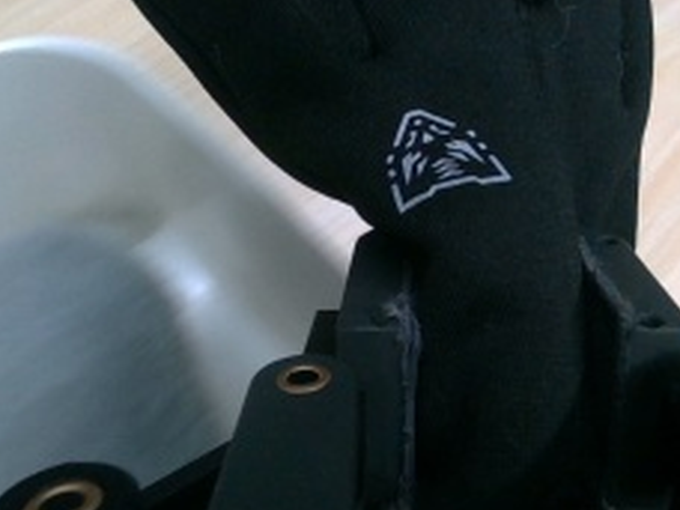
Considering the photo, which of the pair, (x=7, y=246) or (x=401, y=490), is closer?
(x=401, y=490)

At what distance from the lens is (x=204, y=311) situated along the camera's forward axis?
0.262 meters

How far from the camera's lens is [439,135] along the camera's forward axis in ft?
0.292

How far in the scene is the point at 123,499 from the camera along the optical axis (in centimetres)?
6.2

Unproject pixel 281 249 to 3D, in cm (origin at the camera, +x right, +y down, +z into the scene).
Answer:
(-2.0, -0.2, 24.1)

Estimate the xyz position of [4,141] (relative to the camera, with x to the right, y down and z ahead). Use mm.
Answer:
(-106, -37, 222)

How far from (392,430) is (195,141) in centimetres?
15.2

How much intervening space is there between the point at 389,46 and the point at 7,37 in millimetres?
267

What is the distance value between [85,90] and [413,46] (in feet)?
0.495

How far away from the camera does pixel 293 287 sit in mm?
248

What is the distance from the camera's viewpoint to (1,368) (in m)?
0.252

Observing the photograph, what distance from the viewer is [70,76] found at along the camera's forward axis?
208 mm

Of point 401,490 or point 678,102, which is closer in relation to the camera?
point 401,490

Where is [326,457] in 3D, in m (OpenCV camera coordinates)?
(-0.001, 0.019, 0.061)

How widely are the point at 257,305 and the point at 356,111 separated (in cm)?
17.5

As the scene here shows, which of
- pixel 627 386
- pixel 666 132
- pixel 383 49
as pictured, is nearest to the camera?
pixel 627 386

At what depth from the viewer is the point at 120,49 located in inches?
11.99

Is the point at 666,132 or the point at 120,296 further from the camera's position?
the point at 666,132

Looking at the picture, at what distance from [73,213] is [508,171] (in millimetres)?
216

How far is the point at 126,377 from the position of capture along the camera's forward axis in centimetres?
25.4

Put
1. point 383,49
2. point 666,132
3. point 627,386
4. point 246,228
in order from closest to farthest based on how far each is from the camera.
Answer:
point 627,386, point 383,49, point 246,228, point 666,132

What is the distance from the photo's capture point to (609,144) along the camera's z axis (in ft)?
0.332

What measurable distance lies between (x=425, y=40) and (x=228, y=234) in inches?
6.79
